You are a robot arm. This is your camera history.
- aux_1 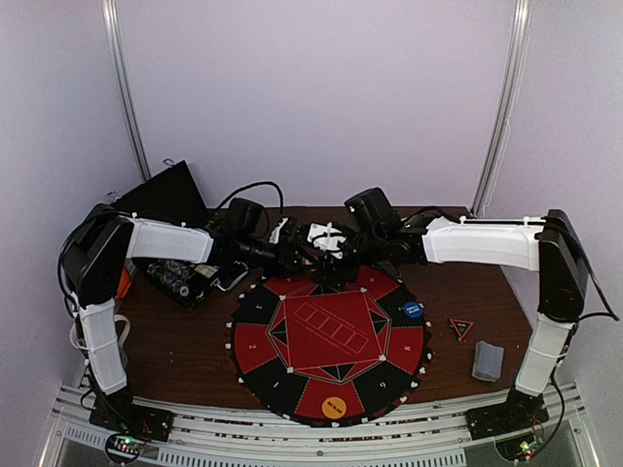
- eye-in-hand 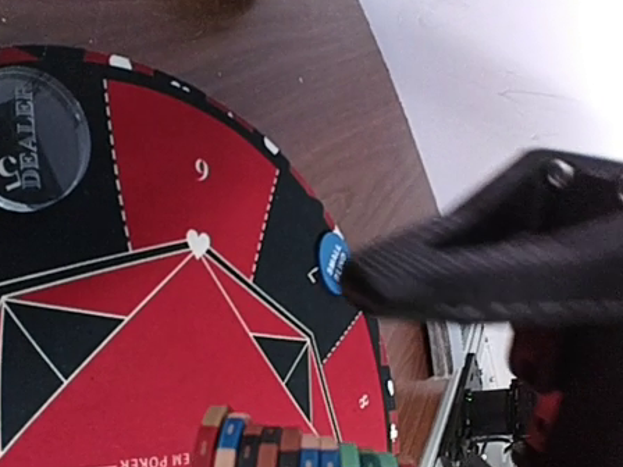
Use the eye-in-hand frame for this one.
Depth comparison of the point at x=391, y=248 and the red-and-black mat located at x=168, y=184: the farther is the red-and-black mat located at x=168, y=184.
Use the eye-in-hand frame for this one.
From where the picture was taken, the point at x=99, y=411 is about 17cm away.
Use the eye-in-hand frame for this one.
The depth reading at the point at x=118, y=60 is 22cm.
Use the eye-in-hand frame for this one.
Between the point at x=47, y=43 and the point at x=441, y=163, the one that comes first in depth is the point at x=47, y=43.
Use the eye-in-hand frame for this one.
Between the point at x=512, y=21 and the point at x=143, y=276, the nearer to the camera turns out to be the point at x=143, y=276.
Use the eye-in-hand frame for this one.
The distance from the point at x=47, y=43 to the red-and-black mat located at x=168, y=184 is 10cm.
